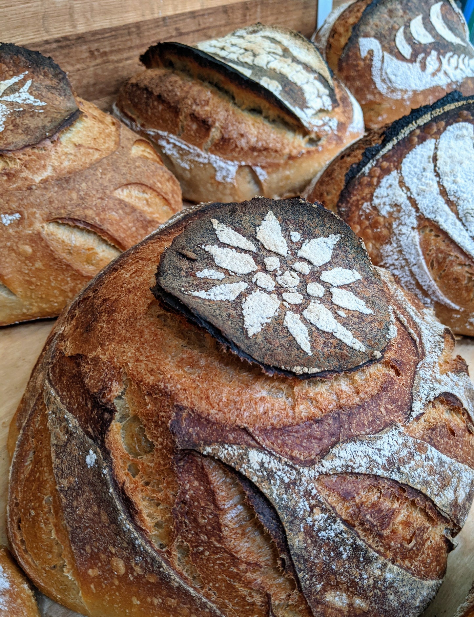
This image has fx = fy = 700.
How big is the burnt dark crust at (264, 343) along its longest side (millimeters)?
approximately 110 millimeters

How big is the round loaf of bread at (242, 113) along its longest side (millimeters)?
approximately 212 millimeters

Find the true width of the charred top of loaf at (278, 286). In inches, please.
approximately 4.4 inches

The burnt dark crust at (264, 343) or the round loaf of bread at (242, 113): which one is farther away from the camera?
the round loaf of bread

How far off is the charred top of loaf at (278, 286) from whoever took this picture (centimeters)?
approximately 34.0 centimeters

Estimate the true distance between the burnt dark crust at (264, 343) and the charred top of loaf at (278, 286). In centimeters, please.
approximately 4.0 centimeters

